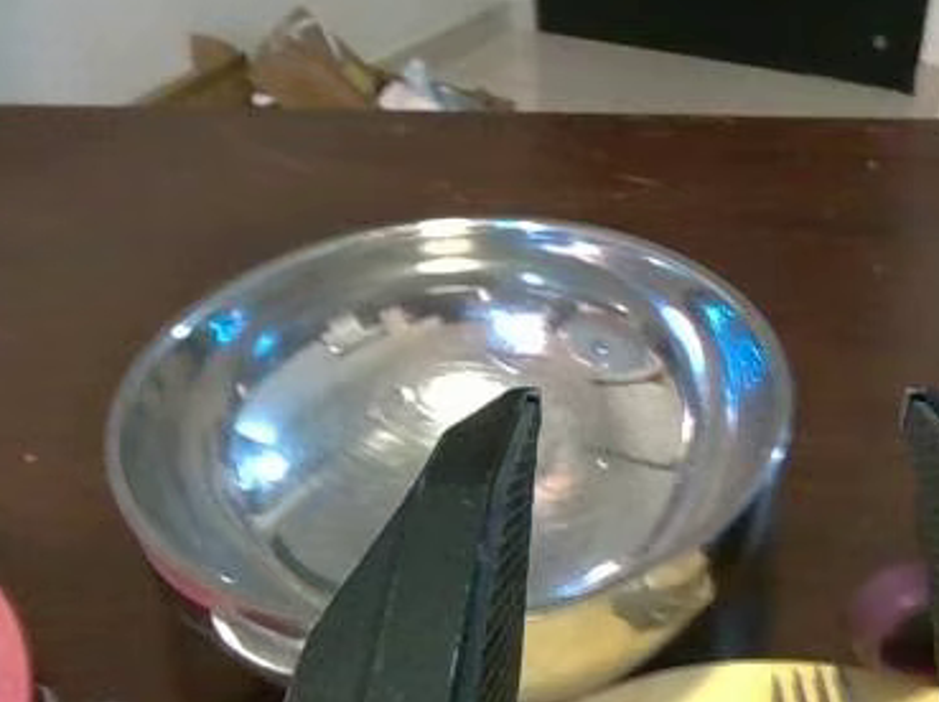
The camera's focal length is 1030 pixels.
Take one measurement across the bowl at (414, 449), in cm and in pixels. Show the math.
True span ~ 16.4 cm
Edges: (111, 415), (769, 490)
Apparent span = sqrt((769 - 111)**2 + (490 - 415)**2) = 662 px
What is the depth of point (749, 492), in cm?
23.8
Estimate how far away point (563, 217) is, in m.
0.50
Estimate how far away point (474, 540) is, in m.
0.08
